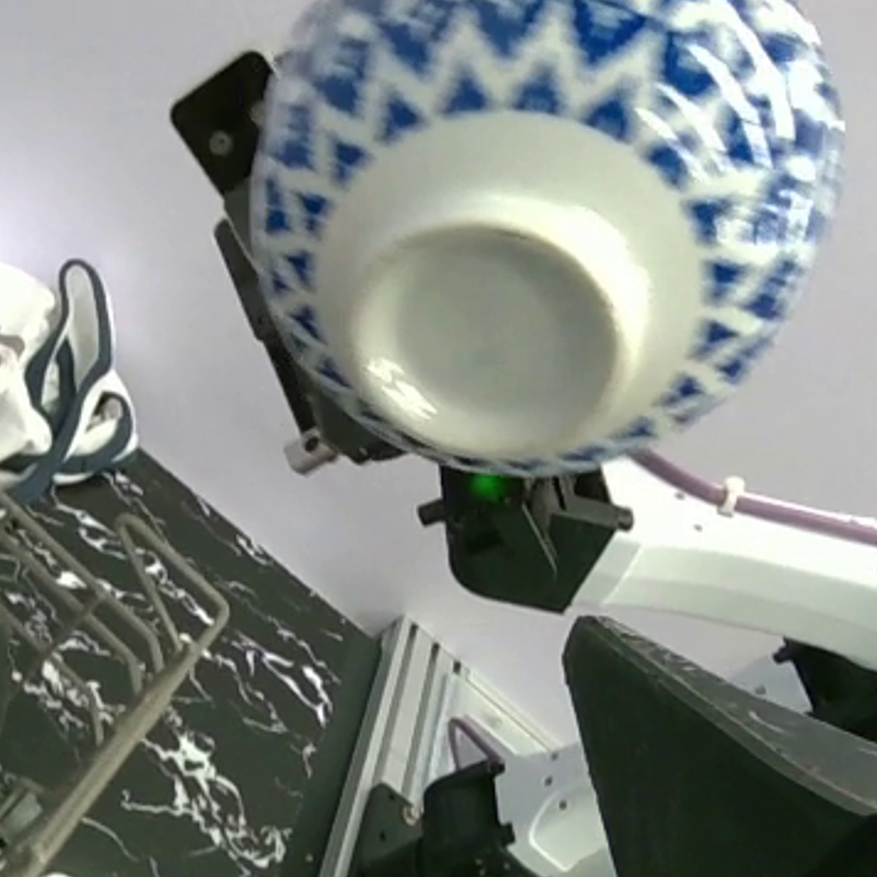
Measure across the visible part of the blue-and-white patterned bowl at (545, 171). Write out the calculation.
Real size ≈ 10.6 cm
Edge pixels: (257, 194), (833, 194)
Size in pixels = 833 - 257 = 576 px
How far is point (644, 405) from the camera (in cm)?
17.8
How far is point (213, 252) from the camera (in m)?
0.81
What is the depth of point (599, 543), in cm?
40.6
